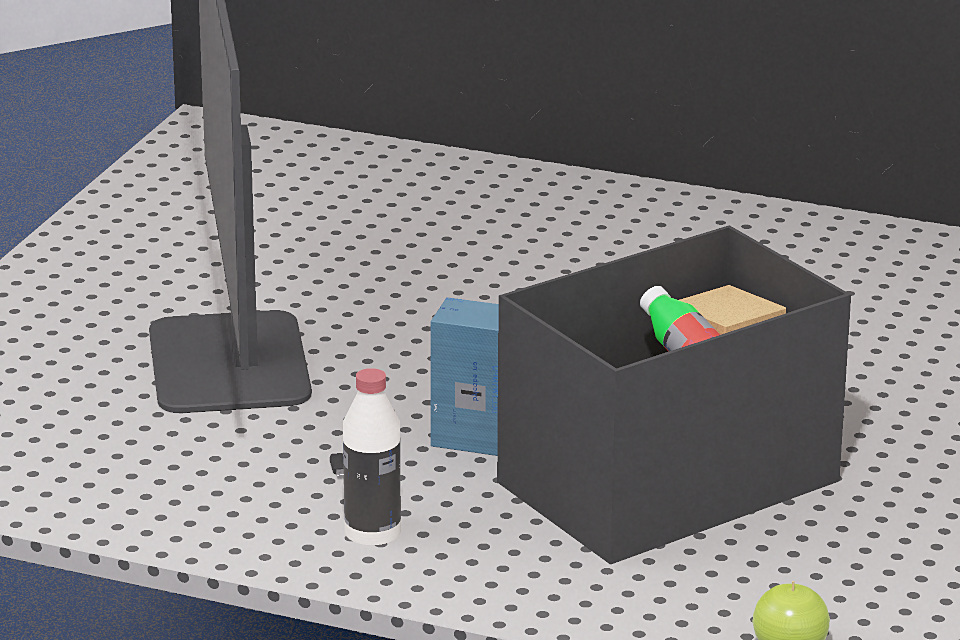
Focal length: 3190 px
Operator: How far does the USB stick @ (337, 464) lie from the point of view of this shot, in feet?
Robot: About 11.1 feet
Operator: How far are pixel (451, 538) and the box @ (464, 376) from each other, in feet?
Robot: About 0.7 feet
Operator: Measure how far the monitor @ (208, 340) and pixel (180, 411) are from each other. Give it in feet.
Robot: About 0.5 feet
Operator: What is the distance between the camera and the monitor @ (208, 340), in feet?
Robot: About 11.9 feet
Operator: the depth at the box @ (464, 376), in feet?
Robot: About 11.1 feet
